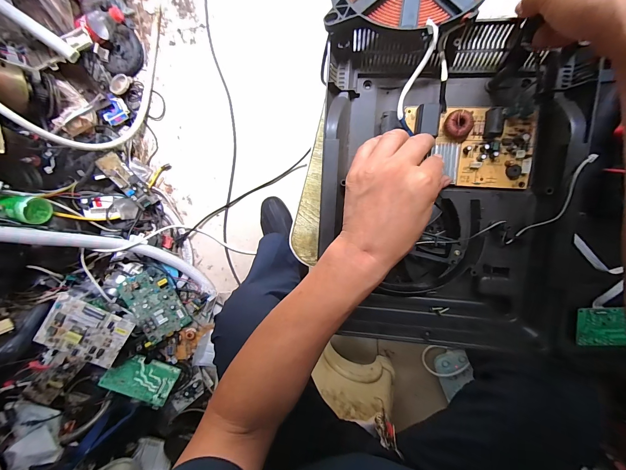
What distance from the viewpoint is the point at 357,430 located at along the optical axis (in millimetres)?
543

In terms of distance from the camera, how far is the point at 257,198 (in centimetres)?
83.7

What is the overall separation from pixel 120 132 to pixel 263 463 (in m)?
0.933

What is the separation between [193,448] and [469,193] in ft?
1.321

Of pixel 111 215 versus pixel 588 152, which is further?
pixel 111 215

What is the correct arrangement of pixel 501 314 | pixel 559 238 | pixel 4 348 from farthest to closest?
1. pixel 4 348
2. pixel 501 314
3. pixel 559 238

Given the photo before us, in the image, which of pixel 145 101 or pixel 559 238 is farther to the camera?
pixel 145 101

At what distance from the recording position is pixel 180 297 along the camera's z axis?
0.893 meters

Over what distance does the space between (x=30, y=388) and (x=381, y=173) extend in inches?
40.03

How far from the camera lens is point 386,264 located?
0.250m

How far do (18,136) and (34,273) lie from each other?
14.26 inches

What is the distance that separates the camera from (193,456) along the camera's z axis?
0.833ft

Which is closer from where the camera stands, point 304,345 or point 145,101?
point 304,345

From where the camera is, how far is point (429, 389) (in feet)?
2.758

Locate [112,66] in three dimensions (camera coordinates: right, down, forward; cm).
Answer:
(-59.9, -50.2, 81.2)

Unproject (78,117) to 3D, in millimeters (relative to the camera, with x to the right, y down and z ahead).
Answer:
(-643, -323, 747)

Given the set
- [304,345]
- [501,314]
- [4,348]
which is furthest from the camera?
[4,348]

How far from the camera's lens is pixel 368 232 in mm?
247

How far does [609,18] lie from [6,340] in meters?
1.206

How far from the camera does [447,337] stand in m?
0.329

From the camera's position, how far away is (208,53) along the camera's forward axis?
805 millimetres

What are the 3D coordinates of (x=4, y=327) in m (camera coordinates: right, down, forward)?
(-0.778, 0.232, 0.686)

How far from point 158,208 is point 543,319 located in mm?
957
